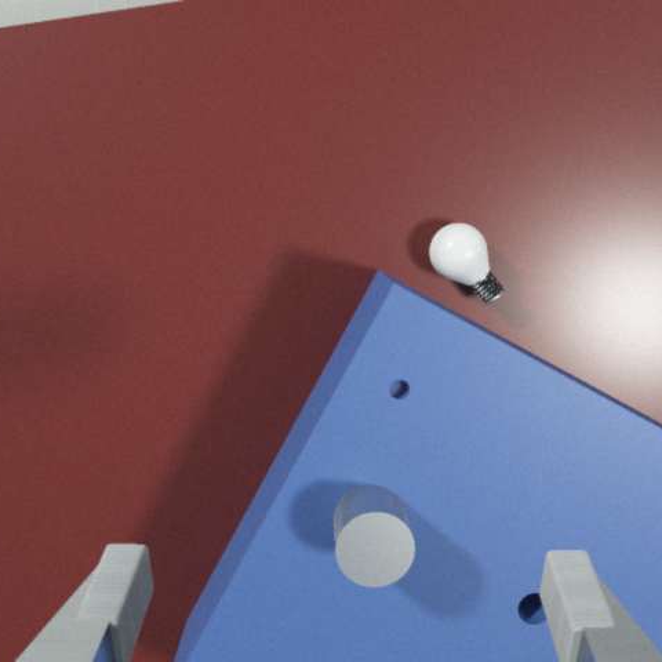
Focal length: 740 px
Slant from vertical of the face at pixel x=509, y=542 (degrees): 90
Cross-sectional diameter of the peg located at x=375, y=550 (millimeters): 29
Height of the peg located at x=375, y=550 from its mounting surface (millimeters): 28
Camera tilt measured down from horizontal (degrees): 81
